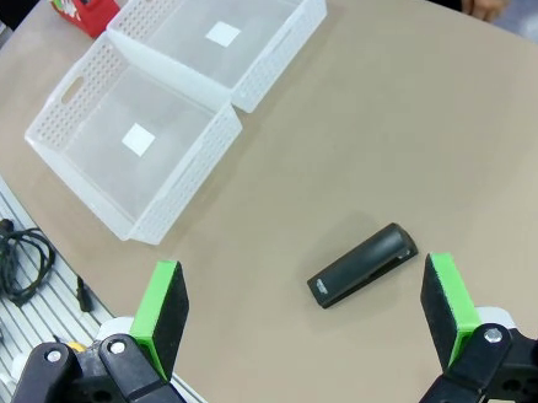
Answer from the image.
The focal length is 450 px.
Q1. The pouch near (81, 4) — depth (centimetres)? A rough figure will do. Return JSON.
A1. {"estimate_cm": 70}

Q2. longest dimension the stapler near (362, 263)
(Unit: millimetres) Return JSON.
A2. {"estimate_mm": 115}

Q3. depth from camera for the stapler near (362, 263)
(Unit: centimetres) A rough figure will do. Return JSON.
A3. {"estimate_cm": 42}

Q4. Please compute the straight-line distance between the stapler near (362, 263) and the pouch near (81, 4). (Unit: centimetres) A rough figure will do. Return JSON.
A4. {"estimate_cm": 64}

